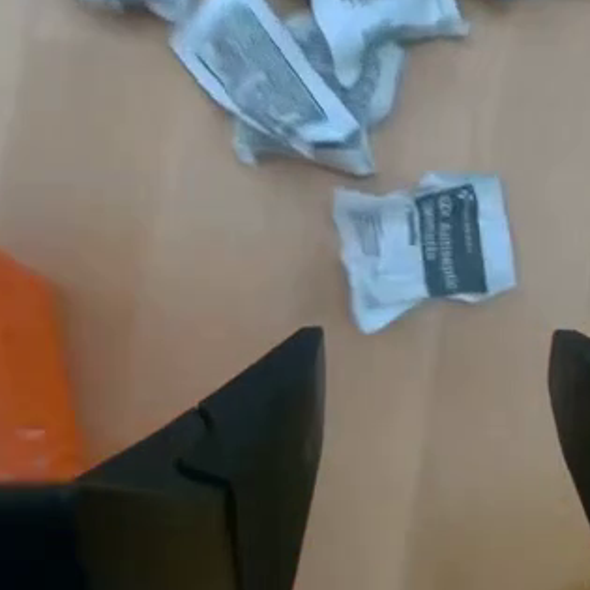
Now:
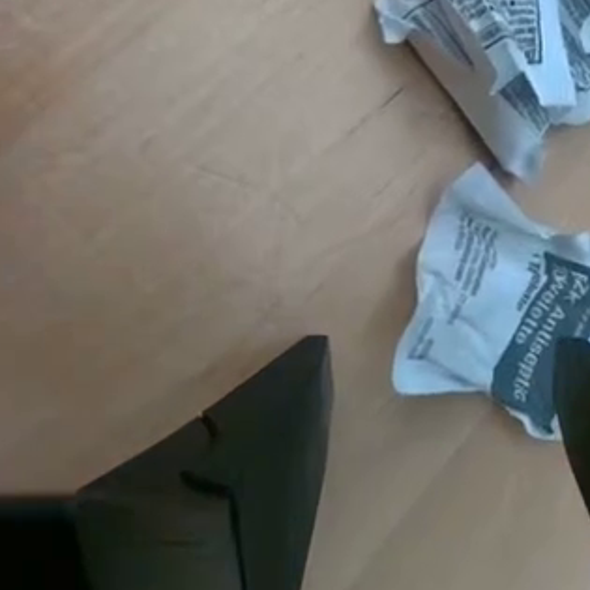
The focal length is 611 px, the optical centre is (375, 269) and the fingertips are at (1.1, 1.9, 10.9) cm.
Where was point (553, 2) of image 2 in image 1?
[315, 75]
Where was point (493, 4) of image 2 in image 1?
[282, 108]
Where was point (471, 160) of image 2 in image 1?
[334, 188]
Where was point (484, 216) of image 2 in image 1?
[364, 211]
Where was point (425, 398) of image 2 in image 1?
[389, 324]
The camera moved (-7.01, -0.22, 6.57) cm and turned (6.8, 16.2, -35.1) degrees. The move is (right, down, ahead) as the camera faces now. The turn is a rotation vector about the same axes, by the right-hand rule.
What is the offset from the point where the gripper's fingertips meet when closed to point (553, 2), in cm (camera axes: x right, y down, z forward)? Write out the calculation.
In image 1: (315, 75)
Lens distortion: small
With the camera's turn undone = (315, 75) rotated by (-6.8, -16.2, 35.1) degrees = (253, 91)
Shift in x = 253 - 553 = -300 px
Pixels from centre = 253 - 375 = -122 px
Depth = (focal length × move right - pixels from centre × move ahead) / shift = (611 × (-7.01) - (-122) × 6.57) / (-300) = (-4283.11 - (-801.54)) / (-300) = -3481.57 / (-300) = 11.6 cm
Right of the camera = (x - centre x) × depth / focal length = (553 - 375) × 11.6 / 611 = 3.4 cm
Down from the camera = (y - centre y) × depth / focal length = (2 - 269) × 11.6 / 611 = -5.1 cm
From the fingertips = (right, down, depth) - fingertips = (3.4, -5.1, 11.6) - (1.1, 1.9, 10.9) = (2.3, -7.0, 0.7) cm
Between the fingers? no
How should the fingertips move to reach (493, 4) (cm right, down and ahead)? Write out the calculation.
In image 1: (282, 108)
Lens distortion: small
With the camera's turn undone = (282, 108) rotated by (-6.8, -16.2, 35.1) degrees = (205, 95)
Shift in x = 205 - 493 = -288 px
Pixels from centre = 205 - 375 = -170 px
Depth = (focal length × move right - pixels from centre × move ahead) / shift = (611 × (-7.01) - (-170) × 6.57) / (-288) = (-4283.11 - (-1116.9)) / (-288) = -3166.21 / (-288) = 11.0 cm
Right of the camera = (x - centre x) × depth / focal length = (493 - 375) × 11.0 / 611 = 2.1 cm
Down from the camera = (y - centre y) × depth / focal length = (4 - 269) × 11.0 / 611 = -4.8 cm
From the fingertips = (right, down, depth) - fingertips = (2.1, -4.8, 11.0) - (1.1, 1.9, 10.9) = (1.0, -6.7, 0.1) cm
Between the fingers? no
